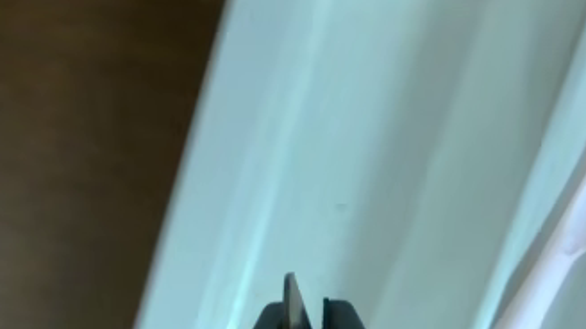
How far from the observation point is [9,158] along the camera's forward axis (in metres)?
0.202

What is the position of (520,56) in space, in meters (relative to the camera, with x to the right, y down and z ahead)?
(0.073, -0.035, 0.180)

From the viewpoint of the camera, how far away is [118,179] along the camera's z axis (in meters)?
0.205

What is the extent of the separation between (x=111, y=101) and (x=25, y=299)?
0.257ft

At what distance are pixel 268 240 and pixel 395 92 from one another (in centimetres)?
6.9

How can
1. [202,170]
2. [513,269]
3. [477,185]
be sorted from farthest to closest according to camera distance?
1. [513,269]
2. [477,185]
3. [202,170]

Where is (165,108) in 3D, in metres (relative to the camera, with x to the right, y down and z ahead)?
(-0.044, -0.020, 0.200)

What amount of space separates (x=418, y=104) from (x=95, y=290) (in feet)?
0.434

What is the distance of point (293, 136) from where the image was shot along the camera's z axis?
0.659ft

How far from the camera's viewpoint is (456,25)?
0.636 feet

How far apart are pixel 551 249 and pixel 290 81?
0.363ft

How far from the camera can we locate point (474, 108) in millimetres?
196

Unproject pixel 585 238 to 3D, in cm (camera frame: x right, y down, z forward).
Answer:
(10.5, 2.6, 20.5)

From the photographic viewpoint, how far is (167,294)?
16.3 centimetres

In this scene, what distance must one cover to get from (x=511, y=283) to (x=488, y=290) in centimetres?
4.6

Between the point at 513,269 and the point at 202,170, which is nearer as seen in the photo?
the point at 202,170

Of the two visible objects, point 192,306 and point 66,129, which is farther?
point 66,129

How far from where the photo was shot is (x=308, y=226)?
20.8 centimetres

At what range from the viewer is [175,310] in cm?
16.4

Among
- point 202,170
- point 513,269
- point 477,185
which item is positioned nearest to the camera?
point 202,170

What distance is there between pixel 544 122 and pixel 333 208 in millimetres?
77

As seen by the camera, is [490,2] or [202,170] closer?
[202,170]

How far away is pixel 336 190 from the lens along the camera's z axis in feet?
0.673
